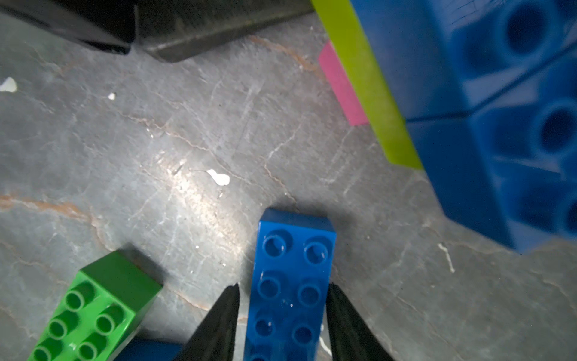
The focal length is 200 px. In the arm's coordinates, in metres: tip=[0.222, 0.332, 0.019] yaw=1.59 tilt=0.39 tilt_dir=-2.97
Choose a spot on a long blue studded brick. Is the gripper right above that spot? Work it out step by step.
Long blue studded brick: pixel (295, 250)
Where the gripper would land: (284, 295)
Gap right in the image ≈ 0.005 m
Gap up in the image ≈ 0.026 m
Image right, in the arm's axes = (cos(yaw), sin(yaw)) = (cos(1.59), sin(1.59)) = (-0.019, 1.000)
Image up, in the arm's axes = (-sin(yaw), cos(yaw)) = (-1.000, -0.019)
Move = gap right × image right + gap up × image up = 0.005 × (-0.019, 1.000) + 0.026 × (-1.000, -0.019) = (-0.026, 0.005) m
Target = tip + move = (0.222, 0.332) + (-0.026, 0.005) = (0.196, 0.337) m
Length of the move = √((-0.026)² + 0.005²) = 0.026 m
Lined up (within 0.02 m)? 0.026 ≥ 0.02, so no
